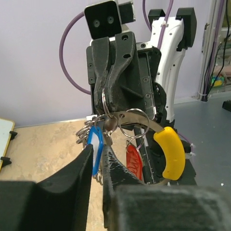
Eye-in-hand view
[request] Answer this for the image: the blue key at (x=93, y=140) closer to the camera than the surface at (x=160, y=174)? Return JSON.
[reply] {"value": true}
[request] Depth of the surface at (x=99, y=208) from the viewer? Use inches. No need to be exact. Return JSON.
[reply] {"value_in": 20}
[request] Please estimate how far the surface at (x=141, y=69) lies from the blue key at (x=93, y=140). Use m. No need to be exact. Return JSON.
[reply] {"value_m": 0.12}
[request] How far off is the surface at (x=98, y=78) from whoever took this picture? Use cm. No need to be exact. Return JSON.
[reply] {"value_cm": 16}
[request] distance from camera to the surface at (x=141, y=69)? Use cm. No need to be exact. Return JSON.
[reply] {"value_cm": 22}
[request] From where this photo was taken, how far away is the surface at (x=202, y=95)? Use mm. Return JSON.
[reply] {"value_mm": 819}
